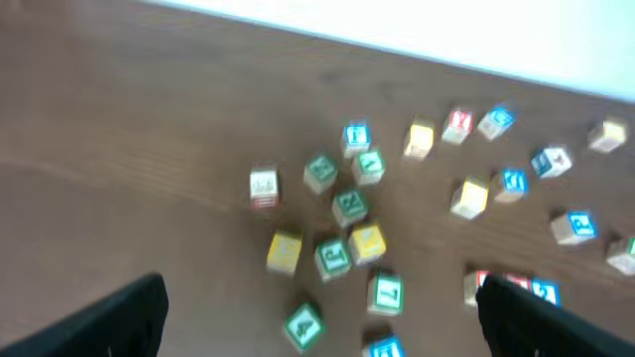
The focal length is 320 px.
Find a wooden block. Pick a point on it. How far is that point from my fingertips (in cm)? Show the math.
Where the fingertips would meet: at (316, 292), depth ≈ 9.5 cm
Wooden block: at (283, 257), depth ≈ 33.2 cm
Forward = object depth - fingertip depth = 33.2 - 9.5 = 23.7 cm
Right of the fingertips ≈ -3.6 cm
Down from the fingertips ≈ 4.7 cm
Total distance = √(forward² + right² + down²) = √(23.7² + (-3.6)² + 4.7²) = 24.4 cm
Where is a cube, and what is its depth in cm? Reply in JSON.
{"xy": [468, 204], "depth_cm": 38.5}
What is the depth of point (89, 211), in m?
0.36
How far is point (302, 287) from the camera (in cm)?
34.8
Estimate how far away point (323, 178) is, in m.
0.38
